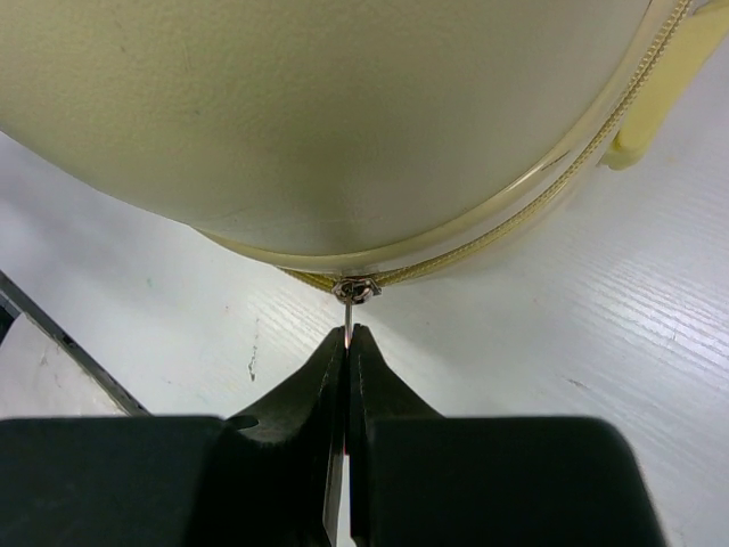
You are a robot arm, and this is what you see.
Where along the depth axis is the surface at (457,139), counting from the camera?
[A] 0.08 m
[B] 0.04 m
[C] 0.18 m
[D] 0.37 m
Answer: [A]
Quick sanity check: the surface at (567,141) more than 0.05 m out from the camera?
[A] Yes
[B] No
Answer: [A]
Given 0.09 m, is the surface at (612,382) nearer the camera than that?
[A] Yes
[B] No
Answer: [B]
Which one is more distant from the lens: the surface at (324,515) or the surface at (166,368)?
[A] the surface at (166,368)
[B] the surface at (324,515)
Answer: [A]
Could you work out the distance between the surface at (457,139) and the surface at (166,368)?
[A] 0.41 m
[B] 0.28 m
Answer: [B]
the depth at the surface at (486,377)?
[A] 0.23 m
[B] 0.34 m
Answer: [A]
